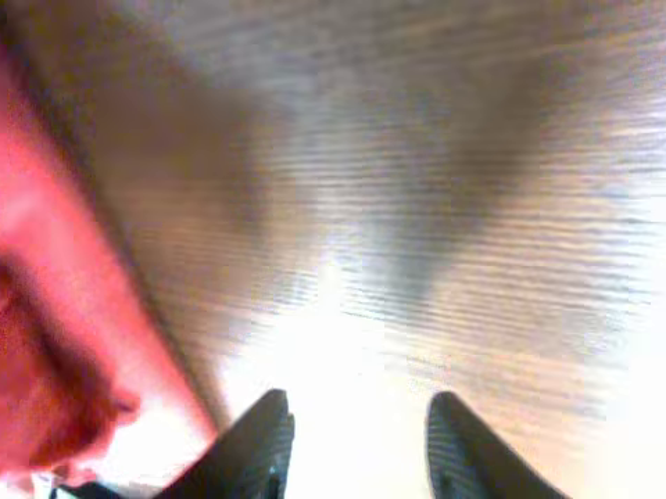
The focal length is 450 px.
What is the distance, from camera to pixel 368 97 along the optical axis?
8.3 cm

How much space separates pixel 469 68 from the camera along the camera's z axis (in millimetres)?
71

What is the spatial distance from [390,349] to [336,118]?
0.07m

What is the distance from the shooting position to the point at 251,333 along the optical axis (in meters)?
0.16

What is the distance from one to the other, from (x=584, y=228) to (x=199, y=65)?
0.08m

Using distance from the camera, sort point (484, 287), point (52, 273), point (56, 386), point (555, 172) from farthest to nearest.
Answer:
point (56, 386) > point (52, 273) > point (484, 287) > point (555, 172)

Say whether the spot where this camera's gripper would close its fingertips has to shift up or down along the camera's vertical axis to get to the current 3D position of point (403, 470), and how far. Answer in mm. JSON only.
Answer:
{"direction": "down", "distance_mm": 47}

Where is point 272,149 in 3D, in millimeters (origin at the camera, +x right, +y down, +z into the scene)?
(-13, -23, 102)

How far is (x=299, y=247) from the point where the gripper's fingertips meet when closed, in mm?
44

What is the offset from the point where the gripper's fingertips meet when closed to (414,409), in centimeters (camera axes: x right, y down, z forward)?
(2.0, 1.5, 4.2)

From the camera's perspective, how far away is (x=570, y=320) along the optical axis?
90mm

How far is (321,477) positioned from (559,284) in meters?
0.17

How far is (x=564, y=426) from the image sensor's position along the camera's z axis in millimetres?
110

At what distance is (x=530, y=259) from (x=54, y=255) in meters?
0.14

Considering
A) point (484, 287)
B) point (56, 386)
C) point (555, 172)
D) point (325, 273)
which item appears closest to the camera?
point (555, 172)

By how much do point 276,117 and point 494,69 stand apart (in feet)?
0.15

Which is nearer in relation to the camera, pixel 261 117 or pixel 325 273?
pixel 261 117

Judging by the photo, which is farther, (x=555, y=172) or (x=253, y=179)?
(x=253, y=179)

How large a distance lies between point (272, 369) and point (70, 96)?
0.351 feet

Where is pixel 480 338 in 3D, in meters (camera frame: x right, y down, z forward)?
(0.035, 0.021, 0.106)

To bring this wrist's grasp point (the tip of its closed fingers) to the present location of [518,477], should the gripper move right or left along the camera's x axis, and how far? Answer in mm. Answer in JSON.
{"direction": "right", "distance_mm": 19}

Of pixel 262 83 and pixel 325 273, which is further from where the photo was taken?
pixel 325 273

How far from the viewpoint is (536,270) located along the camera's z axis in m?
0.09

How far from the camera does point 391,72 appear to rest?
0.08 meters

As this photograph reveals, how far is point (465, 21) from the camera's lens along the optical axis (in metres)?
0.07

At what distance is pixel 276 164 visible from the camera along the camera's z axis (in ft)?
0.34

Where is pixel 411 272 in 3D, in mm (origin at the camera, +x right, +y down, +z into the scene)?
(18, 5, 104)
